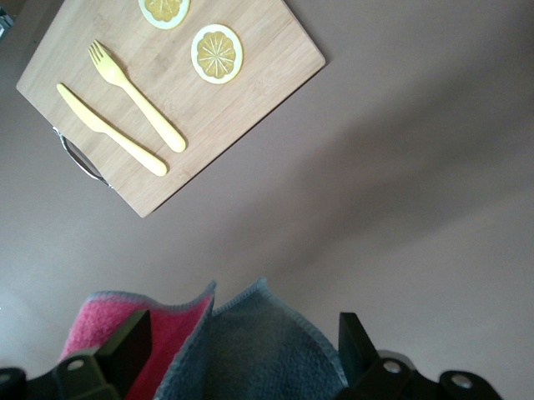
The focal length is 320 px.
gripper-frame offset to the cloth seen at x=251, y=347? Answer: right 0.001 meters, then down 0.027 meters, then forward 0.019 meters
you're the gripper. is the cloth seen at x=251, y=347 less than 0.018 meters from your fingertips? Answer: no
